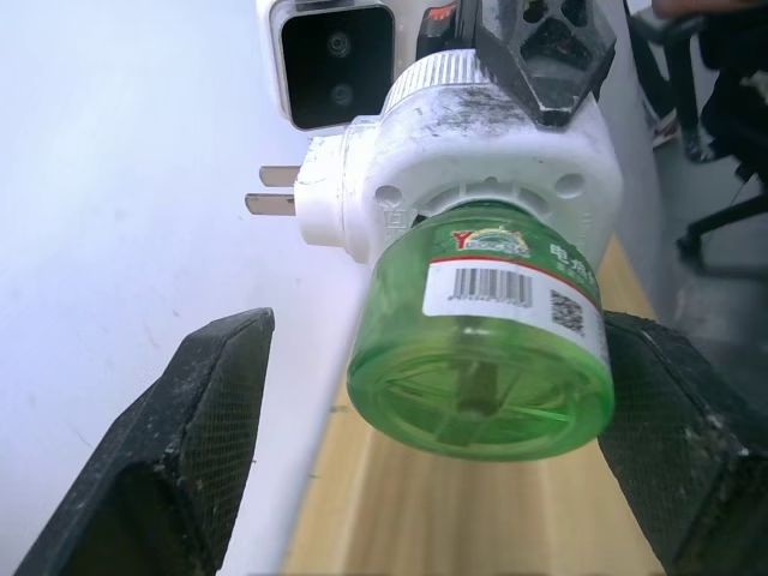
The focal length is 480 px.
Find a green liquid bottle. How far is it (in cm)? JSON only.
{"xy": [481, 353], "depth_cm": 6.7}
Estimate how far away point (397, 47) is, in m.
0.156
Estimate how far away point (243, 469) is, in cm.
8.0
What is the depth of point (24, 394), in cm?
27.4
